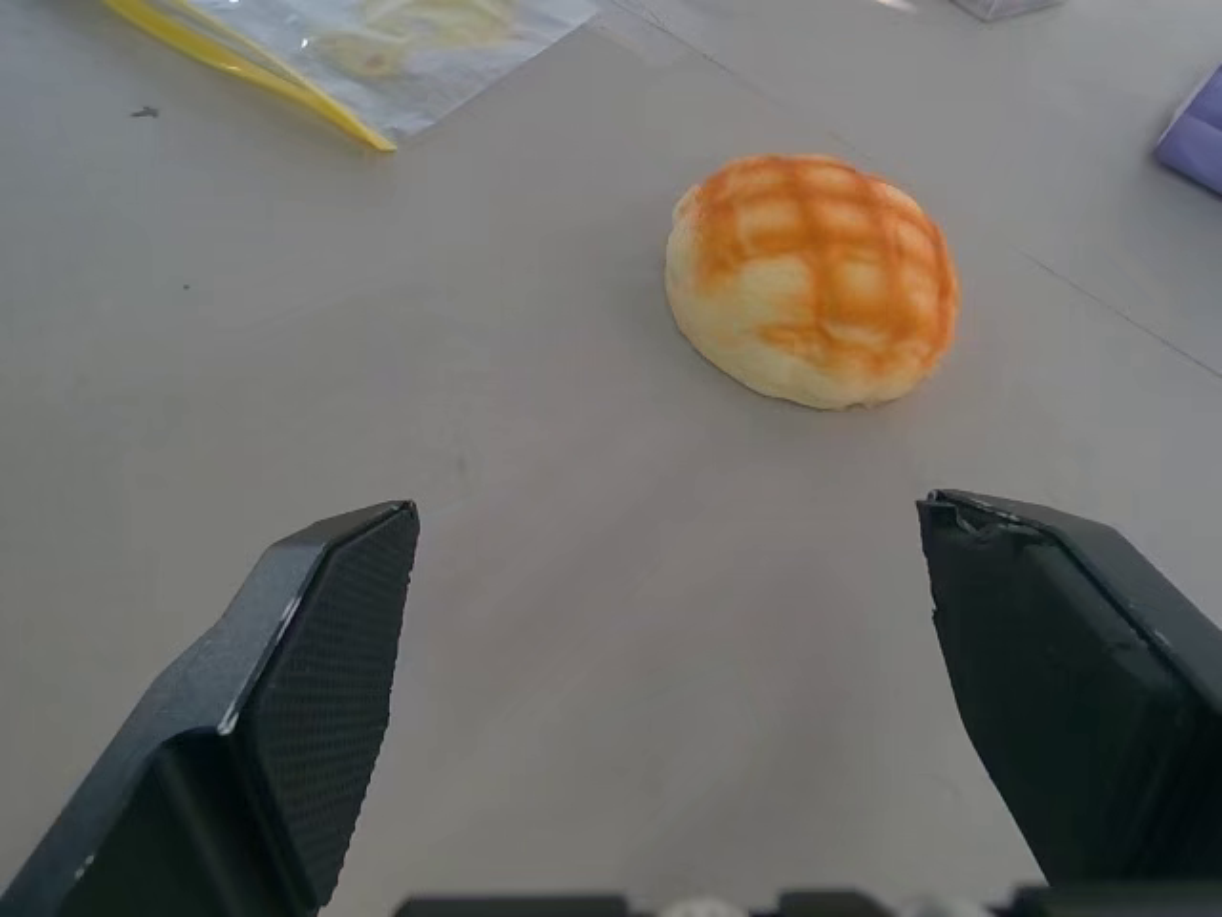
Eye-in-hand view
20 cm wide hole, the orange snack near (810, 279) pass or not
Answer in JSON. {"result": true}
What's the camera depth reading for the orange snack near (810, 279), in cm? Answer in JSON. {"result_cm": 21.5}
